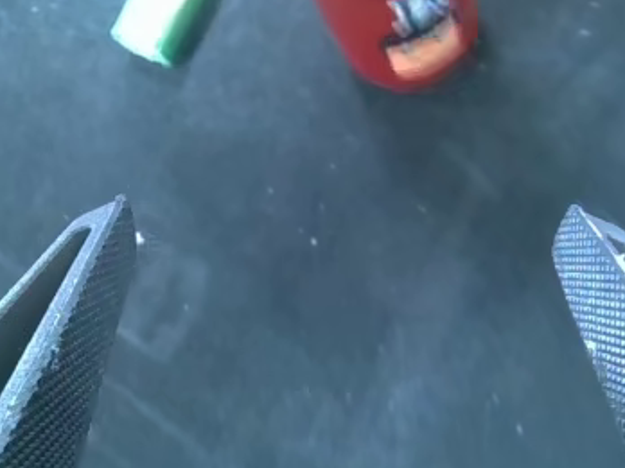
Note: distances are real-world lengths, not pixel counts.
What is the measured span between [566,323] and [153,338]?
6.47 inches

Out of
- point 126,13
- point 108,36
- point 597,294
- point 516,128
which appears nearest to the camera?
point 597,294

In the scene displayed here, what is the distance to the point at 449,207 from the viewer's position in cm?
22.4

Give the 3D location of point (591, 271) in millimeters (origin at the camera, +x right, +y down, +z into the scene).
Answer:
(52, 7, 108)

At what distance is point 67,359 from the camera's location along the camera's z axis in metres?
0.085

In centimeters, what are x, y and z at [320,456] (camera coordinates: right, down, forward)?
(0.3, 8.4, 21.7)

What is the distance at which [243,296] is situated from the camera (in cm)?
24.1

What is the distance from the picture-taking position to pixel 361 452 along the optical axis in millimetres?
212

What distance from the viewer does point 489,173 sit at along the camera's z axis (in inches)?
8.77

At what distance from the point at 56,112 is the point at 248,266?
0.137m

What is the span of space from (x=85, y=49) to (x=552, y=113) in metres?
0.225

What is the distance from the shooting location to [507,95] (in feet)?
0.748

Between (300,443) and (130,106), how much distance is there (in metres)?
0.175

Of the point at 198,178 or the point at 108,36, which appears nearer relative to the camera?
the point at 198,178

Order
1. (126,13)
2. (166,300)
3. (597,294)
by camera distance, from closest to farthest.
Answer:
1. (597,294)
2. (166,300)
3. (126,13)

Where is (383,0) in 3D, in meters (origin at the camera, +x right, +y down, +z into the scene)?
(0.022, -0.072, 0.184)

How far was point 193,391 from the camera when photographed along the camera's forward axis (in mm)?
238

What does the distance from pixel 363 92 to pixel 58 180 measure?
0.506ft

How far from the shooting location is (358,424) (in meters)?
0.215

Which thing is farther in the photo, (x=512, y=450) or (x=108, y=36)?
(x=108, y=36)

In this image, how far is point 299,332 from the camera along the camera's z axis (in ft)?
0.756

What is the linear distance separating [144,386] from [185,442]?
30 millimetres
